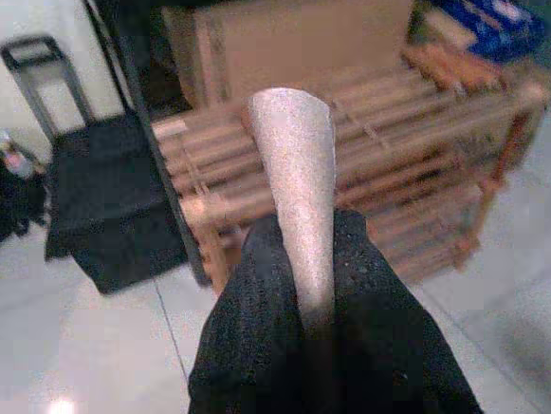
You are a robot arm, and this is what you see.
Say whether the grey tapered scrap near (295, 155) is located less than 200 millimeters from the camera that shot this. Yes.
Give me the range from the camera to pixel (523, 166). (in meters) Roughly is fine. 1.05 meters.
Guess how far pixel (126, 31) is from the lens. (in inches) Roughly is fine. 20 inches.
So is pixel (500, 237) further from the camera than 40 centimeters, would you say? Yes.
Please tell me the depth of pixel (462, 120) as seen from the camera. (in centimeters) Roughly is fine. 53 centimeters.
